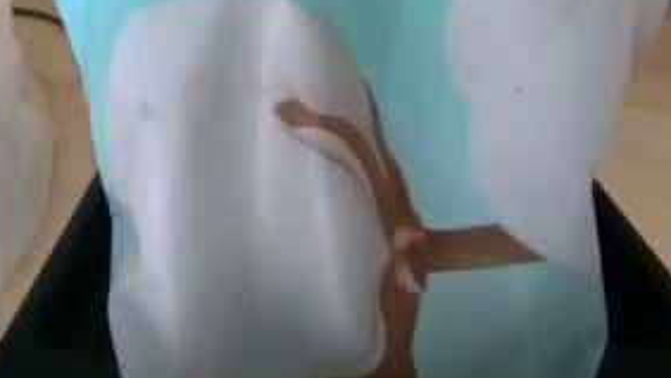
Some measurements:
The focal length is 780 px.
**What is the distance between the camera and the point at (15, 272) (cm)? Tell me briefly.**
Estimated at 39.1 cm.

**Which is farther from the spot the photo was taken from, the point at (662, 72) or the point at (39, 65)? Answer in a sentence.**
The point at (39, 65), it's more distant.

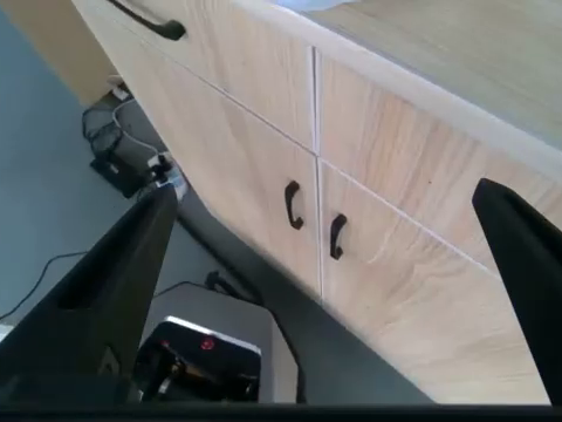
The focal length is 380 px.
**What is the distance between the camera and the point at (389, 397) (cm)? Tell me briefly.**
Estimated at 94.8 cm.

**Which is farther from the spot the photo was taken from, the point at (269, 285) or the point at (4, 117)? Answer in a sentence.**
The point at (4, 117), it's more distant.

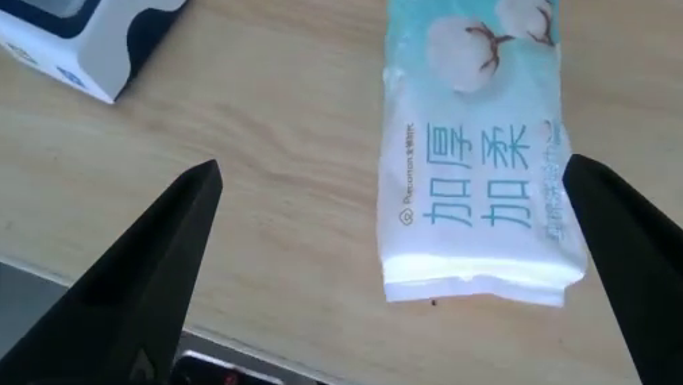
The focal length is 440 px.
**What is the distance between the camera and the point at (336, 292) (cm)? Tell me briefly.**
Estimated at 25.8 cm.

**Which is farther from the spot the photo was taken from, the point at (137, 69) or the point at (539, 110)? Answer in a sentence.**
The point at (137, 69), it's more distant.

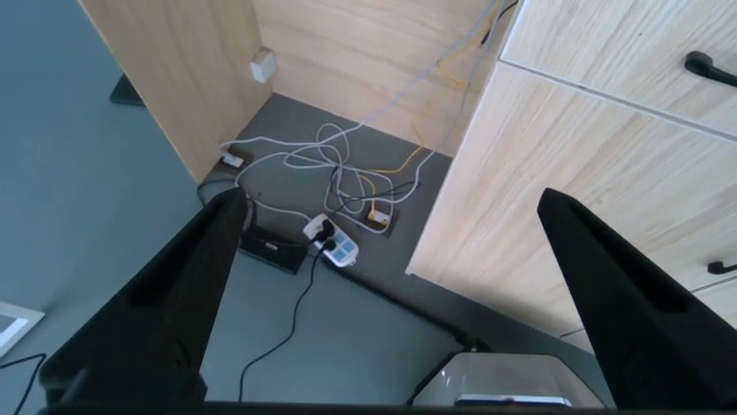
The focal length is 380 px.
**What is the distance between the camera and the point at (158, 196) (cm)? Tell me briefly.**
Estimated at 109.3 cm.

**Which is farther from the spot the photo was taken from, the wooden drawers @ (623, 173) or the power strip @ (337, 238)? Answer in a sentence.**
The power strip, it's more distant.

